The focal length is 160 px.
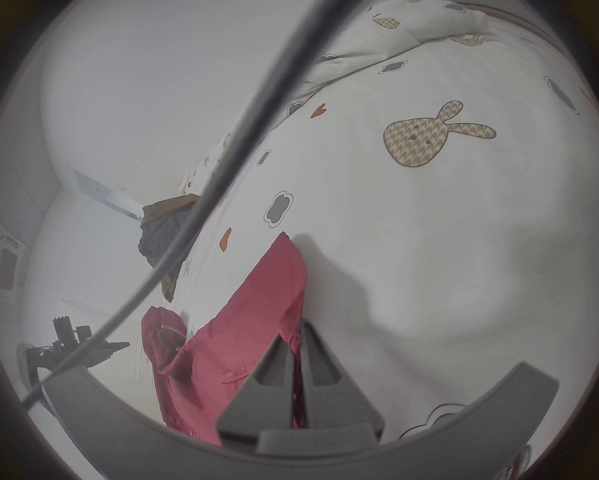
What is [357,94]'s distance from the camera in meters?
0.170

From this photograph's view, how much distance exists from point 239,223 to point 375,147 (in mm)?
220

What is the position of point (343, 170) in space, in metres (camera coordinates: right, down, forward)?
(0.039, -0.060, 0.133)

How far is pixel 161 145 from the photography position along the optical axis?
871 mm

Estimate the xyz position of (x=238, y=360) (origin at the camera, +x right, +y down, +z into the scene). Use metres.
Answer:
(-0.055, 0.111, 0.122)

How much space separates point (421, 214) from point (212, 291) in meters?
0.276

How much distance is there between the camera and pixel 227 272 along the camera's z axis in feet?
0.712

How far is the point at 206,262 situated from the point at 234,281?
0.533 ft

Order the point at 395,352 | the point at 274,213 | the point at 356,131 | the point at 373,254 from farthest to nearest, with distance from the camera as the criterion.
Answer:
the point at 274,213 > the point at 356,131 > the point at 373,254 > the point at 395,352

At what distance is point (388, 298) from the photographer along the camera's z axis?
74mm

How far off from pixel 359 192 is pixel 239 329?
0.523ft

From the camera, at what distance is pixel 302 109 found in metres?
0.293

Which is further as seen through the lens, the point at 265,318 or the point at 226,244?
the point at 226,244

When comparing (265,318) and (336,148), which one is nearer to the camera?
(265,318)

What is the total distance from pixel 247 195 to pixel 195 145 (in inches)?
42.00

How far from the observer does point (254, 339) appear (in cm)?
11.9

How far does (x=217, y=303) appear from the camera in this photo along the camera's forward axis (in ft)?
0.675

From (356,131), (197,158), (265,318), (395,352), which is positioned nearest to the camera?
(395,352)

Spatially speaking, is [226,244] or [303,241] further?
[226,244]

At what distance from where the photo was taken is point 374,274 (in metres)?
0.084

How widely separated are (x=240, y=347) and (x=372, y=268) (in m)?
0.133

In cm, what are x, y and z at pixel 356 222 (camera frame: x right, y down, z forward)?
(3.9, -1.1, 10.5)

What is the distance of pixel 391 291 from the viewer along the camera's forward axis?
2.92 inches
